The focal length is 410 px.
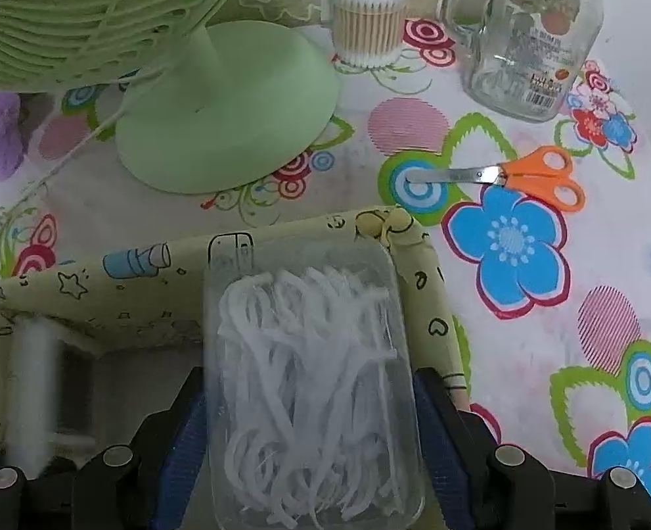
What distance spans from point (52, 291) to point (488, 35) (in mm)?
279

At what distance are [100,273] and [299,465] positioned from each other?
0.303ft

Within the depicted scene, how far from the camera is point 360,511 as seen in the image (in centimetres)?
9.8

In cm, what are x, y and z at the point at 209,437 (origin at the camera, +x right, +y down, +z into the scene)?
(-3.2, 4.8, 10.2)

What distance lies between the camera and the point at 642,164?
0.246 m

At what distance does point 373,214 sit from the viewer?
0.127m

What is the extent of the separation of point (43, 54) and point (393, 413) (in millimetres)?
164

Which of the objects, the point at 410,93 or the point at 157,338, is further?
the point at 410,93

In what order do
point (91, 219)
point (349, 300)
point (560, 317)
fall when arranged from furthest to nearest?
point (91, 219), point (560, 317), point (349, 300)

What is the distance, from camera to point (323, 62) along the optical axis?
0.905ft

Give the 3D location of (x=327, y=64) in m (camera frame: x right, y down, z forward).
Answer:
(0.002, -0.152, 0.280)

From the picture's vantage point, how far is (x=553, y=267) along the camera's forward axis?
0.219 meters

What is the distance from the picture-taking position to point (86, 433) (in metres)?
0.158

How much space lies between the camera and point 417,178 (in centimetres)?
24.7

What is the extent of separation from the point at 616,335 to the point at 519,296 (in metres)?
0.074

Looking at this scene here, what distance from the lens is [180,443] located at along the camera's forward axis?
0.079m

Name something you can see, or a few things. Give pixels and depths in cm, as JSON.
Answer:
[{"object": "mint green desk fan", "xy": [211, 114], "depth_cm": 25.1}, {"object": "flowered tablecloth", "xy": [514, 245], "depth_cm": 22.6}]

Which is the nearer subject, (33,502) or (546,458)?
(33,502)
